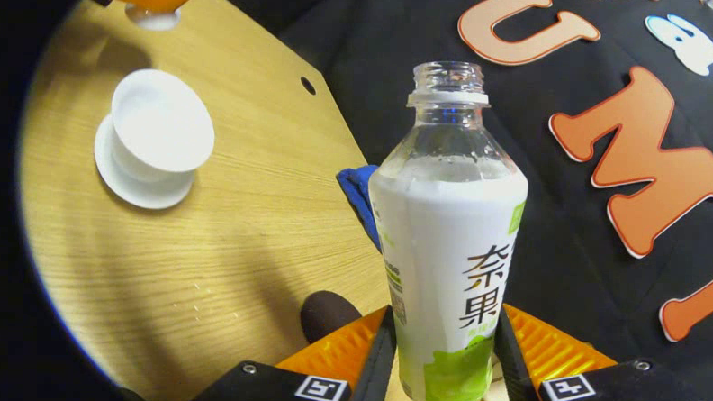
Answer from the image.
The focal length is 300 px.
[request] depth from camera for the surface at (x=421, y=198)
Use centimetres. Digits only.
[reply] 8.6
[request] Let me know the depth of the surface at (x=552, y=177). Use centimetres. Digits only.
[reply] 39.6
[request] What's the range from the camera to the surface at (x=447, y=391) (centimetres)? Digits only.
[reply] 11.8
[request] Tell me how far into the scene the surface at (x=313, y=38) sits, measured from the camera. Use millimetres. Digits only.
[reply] 589
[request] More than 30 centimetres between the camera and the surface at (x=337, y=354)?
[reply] no
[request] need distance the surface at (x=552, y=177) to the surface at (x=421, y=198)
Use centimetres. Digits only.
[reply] 43.5
